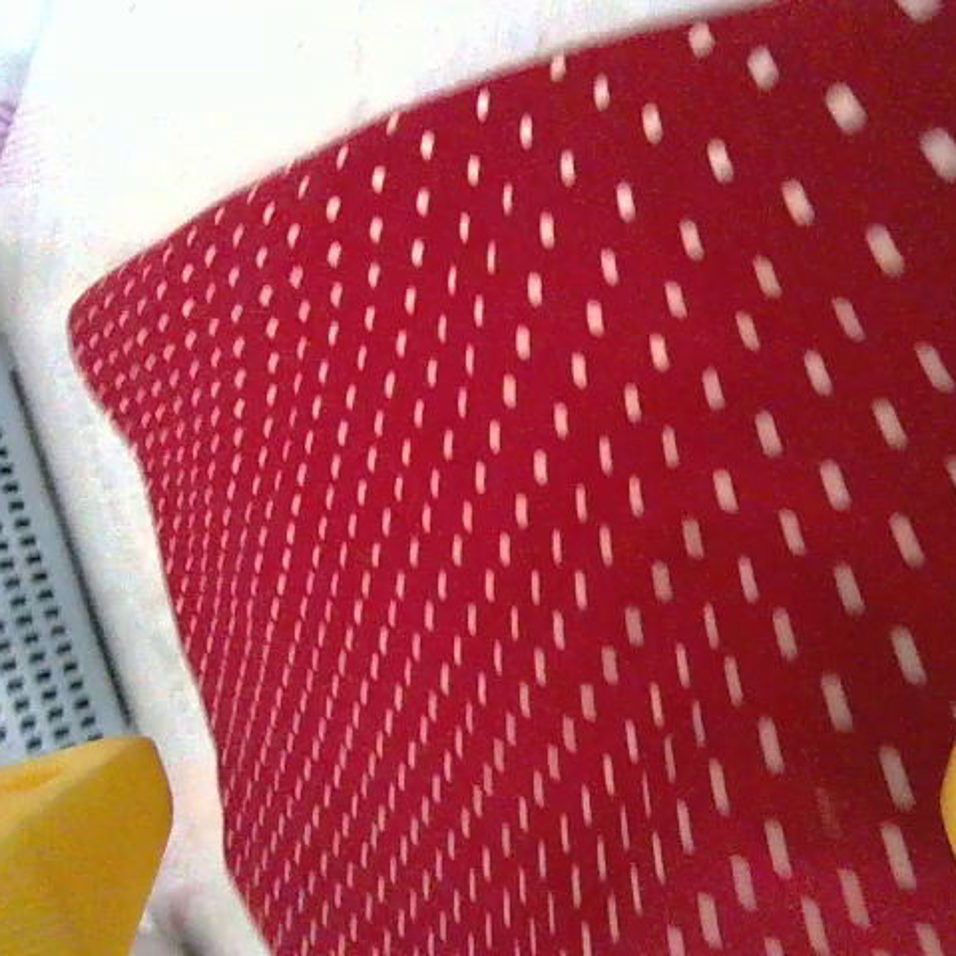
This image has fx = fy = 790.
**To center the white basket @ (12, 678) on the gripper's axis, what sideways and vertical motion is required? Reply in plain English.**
To center the white basket @ (12, 678) on the tool axis, the gripper moves 27.4 centimetres left and 19.5 centimetres down.

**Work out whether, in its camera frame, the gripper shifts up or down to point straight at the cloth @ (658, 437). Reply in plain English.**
It has to go up to point at the cloth @ (658, 437).

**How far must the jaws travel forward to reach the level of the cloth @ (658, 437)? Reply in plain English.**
5.9 centimetres in the pointing direction.

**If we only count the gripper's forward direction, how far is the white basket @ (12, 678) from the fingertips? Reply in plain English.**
24.4 centimetres from the fingertips.

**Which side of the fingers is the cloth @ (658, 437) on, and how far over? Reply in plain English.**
1.9 centimetres right, approximately.

